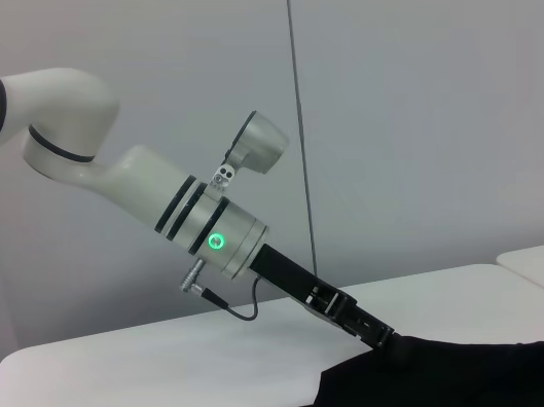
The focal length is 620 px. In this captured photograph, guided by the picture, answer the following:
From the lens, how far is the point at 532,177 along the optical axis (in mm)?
852

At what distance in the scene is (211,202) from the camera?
1.702 ft

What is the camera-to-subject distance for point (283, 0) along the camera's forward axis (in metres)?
0.751

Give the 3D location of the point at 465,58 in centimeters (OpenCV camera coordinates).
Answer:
(24.4, -18.4, 80.0)

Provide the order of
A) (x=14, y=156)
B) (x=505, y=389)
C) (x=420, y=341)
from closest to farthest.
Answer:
(x=505, y=389) < (x=420, y=341) < (x=14, y=156)

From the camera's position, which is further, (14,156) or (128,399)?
(14,156)

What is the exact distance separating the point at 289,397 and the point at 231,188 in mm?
328

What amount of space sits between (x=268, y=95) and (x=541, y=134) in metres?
0.365

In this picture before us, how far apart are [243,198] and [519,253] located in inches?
14.42

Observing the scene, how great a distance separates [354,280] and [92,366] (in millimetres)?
374

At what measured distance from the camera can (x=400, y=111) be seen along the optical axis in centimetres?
80.9

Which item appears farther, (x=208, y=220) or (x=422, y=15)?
(x=422, y=15)

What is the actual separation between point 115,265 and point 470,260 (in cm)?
48.4

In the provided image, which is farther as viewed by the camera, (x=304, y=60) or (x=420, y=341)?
(x=304, y=60)

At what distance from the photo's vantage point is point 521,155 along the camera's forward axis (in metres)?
0.843

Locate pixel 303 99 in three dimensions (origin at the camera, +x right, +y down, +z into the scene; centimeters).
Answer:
(4.0, -13.2, 78.9)

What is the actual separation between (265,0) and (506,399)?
1.665 ft

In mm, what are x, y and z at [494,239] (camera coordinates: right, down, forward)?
(306, 50, 870)

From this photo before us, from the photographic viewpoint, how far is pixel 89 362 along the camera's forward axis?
66.3 centimetres

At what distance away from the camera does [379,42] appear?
782 mm

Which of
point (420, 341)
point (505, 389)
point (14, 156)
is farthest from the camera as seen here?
point (14, 156)

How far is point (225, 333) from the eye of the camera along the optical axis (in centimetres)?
69.5

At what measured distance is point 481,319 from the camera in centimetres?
65.8
